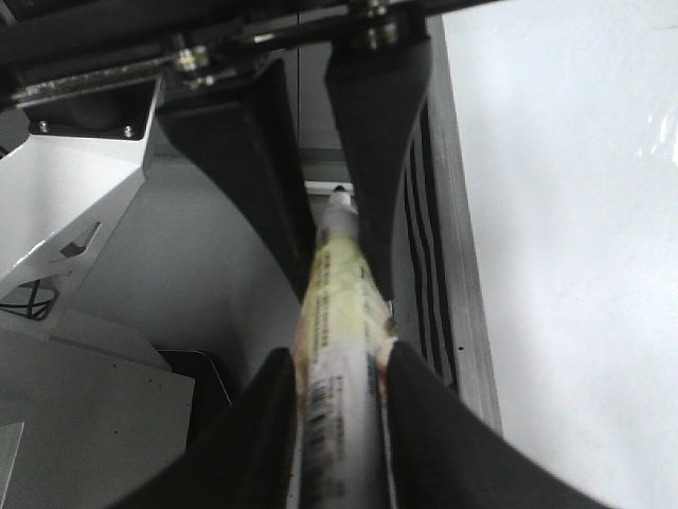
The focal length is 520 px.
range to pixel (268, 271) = 124 cm
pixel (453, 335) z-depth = 28 cm
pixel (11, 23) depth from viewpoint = 12 cm
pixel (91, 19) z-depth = 11 cm
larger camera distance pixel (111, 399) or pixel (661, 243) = pixel (111, 399)
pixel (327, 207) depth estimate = 16 cm
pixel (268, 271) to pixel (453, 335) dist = 99 cm
